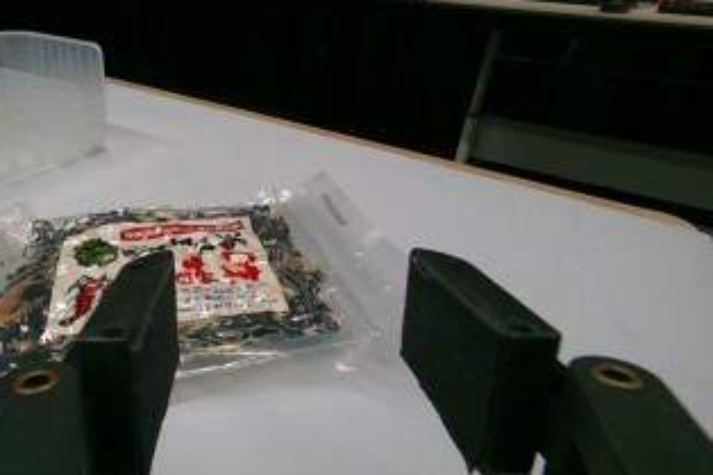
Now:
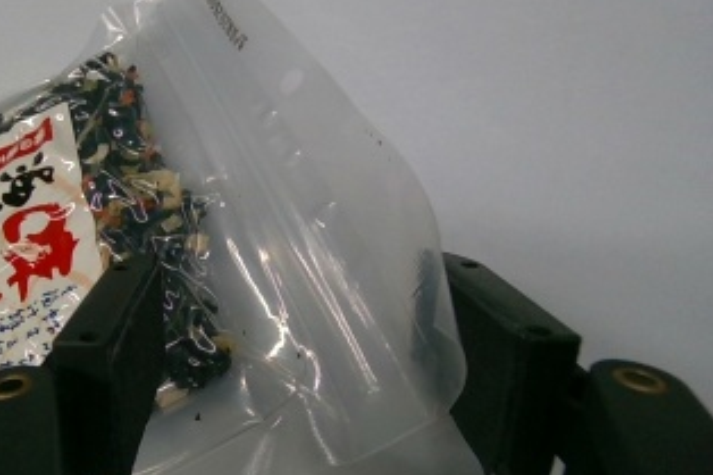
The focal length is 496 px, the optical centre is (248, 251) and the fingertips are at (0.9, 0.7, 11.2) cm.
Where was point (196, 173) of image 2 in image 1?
[317, 266]
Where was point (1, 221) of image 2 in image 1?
[218, 252]
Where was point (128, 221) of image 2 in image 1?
[288, 271]
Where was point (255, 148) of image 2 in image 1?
[347, 265]
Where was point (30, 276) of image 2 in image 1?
[236, 276]
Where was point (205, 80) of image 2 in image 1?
[320, 233]
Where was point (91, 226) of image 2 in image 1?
[269, 267]
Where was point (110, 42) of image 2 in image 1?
[262, 202]
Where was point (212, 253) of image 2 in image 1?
[329, 291]
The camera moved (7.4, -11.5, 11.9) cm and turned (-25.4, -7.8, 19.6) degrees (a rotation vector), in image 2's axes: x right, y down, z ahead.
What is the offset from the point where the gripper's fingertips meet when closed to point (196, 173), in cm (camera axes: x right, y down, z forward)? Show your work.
Same point in image 1: (317, 266)
Lens distortion: small
With the camera's turn undone = (317, 266) rotated by (25.4, 7.8, -19.6) degrees = (358, -7)
Disparity in y = -7 - 173 = -180 px
Pixels from centre = -7 - 251 = -258 px
Depth = (focal length * move down - pixels from centre * move ahead) / disparity = (496 * (-11.5) - (-258) * 11.9) / (-180) = (-5704 - (-3070.2)) / (-180) = -2633.8 / (-180) = 14.6 cm
Right of the camera = (x - centre x) * depth / focal length = (196 - 248) * 14.6 / 496 = -1.5 cm
Down from the camera = (y - centre y) * depth / focal length = (173 - 251) * 14.6 / 496 = -2.3 cm
Offset = (right, down, depth) - fingertips = (-1.5, -2.3, 14.6) - (0.9, 0.7, 11.2) = (-2.4, -3.0, 3.4) cm
Between the fingers? no
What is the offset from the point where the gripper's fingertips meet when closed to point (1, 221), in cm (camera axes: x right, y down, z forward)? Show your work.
Same point in image 1: (218, 252)
Lens distortion: small
With the camera's turn undone = (218, 252) rotated by (25.4, 7.8, -19.6) degrees = (248, 20)
Disparity in x = 248 - 1 = 247 px
Pixels from centre = 248 - 248 = 0 px
Depth = (focal length * move right - pixels from centre * move ahead) / disparity = (496 * 7.4 - 0 * 11.9) / 247 = (3670.4 - 0) / 247 = 3670.4 / 247 = 14.9 cm
Right of the camera = (x - centre x) * depth / focal length = (1 - 248) * 14.9 / 496 = -7.4 cm
Down from the camera = (y - centre y) * depth / focal length = (221 - 251) * 14.9 / 496 = -0.9 cm
Offset = (right, down, depth) - fingertips = (-7.4, -0.9, 14.9) - (0.9, 0.7, 11.2) = (-8.3, -1.6, 3.7) cm
Between the fingers? no
